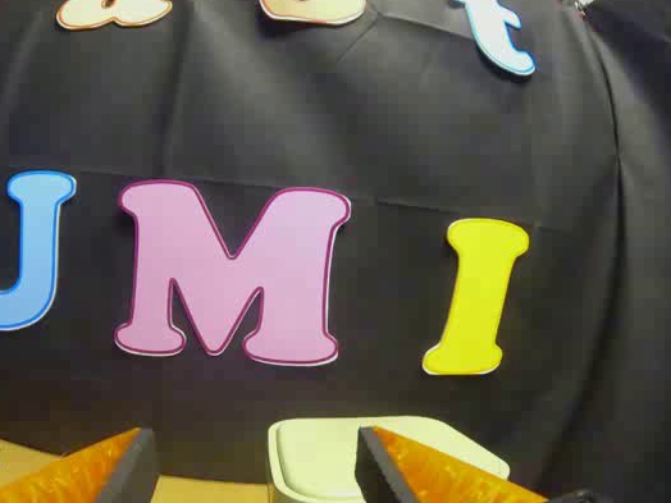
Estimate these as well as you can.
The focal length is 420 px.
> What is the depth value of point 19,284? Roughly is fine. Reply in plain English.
The camera's distance to point 19,284 comes out to 51 cm.
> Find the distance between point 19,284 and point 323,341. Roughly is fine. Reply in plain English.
Straight-line distance, point 19,284 to point 323,341: 50 cm.
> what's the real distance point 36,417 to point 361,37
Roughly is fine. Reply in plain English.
The 3D distance between point 36,417 and point 361,37 comes to 99 cm.
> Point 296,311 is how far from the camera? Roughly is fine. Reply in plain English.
The depth of point 296,311 is 61 cm.
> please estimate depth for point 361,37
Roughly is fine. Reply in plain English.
Judging by eye, point 361,37 is 62 cm from the camera.
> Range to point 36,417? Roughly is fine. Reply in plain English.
The picture puts point 36,417 at a depth of 56 cm.
